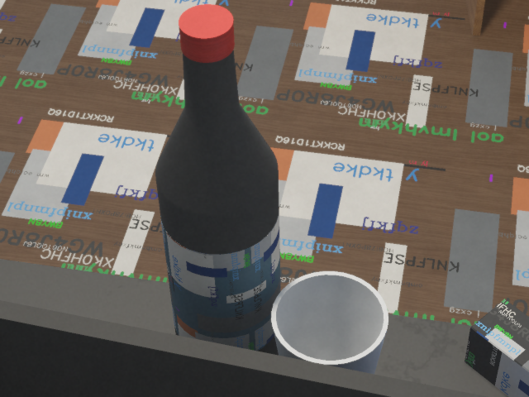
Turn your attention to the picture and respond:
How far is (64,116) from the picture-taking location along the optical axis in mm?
2003

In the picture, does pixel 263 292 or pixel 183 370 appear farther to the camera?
pixel 263 292

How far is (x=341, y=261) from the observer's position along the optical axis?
1765 mm

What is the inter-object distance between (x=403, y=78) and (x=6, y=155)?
0.697 metres

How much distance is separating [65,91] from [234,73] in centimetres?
143.2

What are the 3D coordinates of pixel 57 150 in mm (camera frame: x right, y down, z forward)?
(-345, -81, 1946)

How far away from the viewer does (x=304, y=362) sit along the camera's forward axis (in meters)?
0.700

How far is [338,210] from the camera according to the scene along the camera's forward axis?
183.8 centimetres

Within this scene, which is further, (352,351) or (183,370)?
(352,351)

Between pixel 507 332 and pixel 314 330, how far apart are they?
0.134 m

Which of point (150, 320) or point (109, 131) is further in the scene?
point (109, 131)

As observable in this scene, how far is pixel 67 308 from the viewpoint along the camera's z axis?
88.5 centimetres

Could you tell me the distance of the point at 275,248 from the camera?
754mm

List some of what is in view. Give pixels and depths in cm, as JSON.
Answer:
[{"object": "cup", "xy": [331, 321], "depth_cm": 80.0}]

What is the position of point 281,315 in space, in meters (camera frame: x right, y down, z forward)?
(0.011, 0.077, 0.766)

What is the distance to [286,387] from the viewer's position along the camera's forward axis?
0.703 m

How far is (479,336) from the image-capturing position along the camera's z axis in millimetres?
809

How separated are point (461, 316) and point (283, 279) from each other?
0.875ft
